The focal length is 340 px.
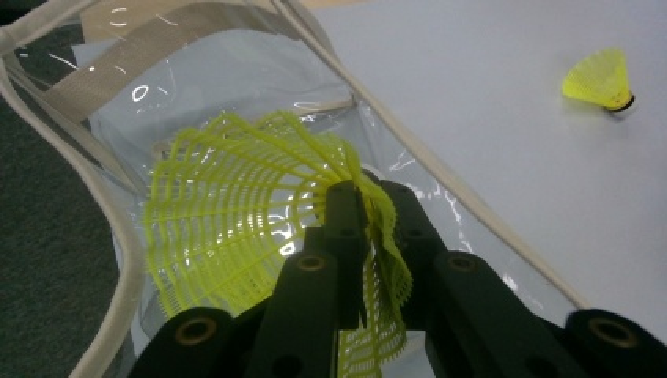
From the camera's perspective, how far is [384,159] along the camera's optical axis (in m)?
0.352

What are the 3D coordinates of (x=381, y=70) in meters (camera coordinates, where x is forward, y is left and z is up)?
(0.381, -0.053, 0.133)

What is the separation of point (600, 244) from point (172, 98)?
18.39 inches

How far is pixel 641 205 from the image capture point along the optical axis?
1.272 feet

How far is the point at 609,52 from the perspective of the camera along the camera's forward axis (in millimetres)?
380

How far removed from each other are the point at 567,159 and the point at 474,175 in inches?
4.79

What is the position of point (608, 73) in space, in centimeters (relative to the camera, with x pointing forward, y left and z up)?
(37.3, -30.2, 12.8)

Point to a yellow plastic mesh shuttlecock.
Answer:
[236, 227]

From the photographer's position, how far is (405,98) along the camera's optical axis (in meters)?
0.376

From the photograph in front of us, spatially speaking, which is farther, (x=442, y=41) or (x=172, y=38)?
(x=442, y=41)

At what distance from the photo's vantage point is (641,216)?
0.383 m

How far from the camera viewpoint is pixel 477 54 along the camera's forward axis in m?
0.409

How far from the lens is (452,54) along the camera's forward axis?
0.403 m

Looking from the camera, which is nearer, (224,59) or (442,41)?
(224,59)

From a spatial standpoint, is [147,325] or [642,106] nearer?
[147,325]

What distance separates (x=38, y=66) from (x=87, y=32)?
0.580 ft

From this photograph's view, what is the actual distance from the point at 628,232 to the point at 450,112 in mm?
237

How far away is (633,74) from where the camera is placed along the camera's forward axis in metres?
0.442
